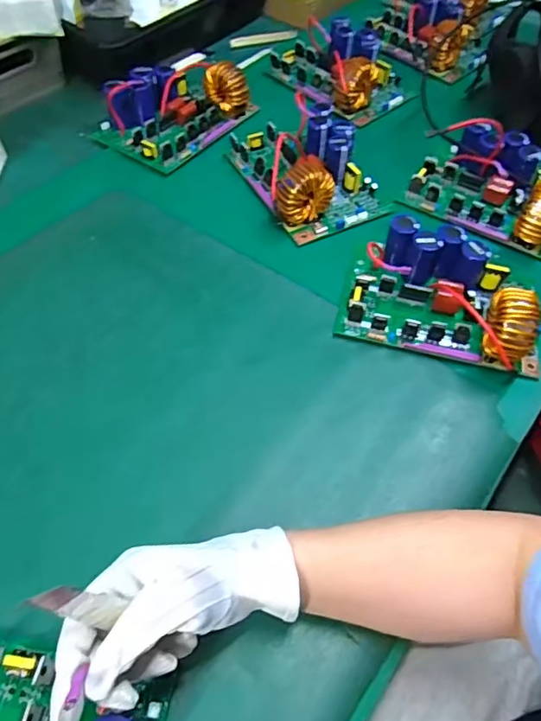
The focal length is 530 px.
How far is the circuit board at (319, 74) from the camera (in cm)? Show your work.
Edges: (309, 23), (369, 124)
Physical size ≈ 17.0 cm
Size in the image = √((369 - 309)² + (124 - 23)²) = 117 px
Distance = focal length · physical size / size in the image = 530 · 17.0 / 117 = 77.0 cm
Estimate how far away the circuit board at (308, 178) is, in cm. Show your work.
Edges: (295, 93), (378, 218)
Physical size ≈ 17.9 cm
Size in the image = √((378 - 295)² + (218 - 93)²) = 150 px
Distance = focal length · physical size / size in the image = 530 · 17.9 / 150 = 63.2 cm
